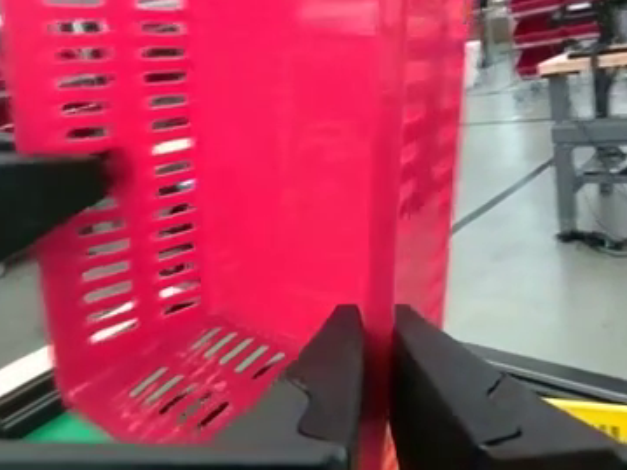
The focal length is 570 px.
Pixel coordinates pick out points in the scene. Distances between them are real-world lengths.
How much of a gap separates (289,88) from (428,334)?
100 millimetres

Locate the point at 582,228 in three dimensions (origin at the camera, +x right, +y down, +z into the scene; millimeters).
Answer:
(1270, -33, 2664)

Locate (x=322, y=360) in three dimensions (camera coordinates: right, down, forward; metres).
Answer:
(0.001, 0.018, 0.079)

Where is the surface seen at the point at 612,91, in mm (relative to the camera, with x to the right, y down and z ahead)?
(1376, -660, 2587)

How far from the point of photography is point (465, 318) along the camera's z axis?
2163 mm

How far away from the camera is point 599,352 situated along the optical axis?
183.1 centimetres

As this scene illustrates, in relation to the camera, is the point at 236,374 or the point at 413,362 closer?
the point at 413,362

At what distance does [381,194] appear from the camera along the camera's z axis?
8.6 centimetres

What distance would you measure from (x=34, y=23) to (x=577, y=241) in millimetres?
2768

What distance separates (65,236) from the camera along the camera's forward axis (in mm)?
170

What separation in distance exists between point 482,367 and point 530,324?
2.145m

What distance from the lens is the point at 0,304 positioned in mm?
3285

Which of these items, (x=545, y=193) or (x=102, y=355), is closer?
(x=102, y=355)

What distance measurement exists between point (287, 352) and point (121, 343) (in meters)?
0.054

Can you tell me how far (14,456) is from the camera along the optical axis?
0.035 metres

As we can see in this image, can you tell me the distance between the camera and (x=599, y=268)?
2335 mm

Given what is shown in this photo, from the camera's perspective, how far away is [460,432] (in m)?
0.064

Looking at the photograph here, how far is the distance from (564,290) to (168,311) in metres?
2.292

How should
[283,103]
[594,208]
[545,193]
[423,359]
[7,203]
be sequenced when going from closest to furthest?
[423,359] < [7,203] < [283,103] < [594,208] < [545,193]

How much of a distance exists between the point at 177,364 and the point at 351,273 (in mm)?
65

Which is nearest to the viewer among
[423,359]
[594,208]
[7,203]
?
[423,359]

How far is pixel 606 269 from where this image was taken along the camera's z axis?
232.2 centimetres
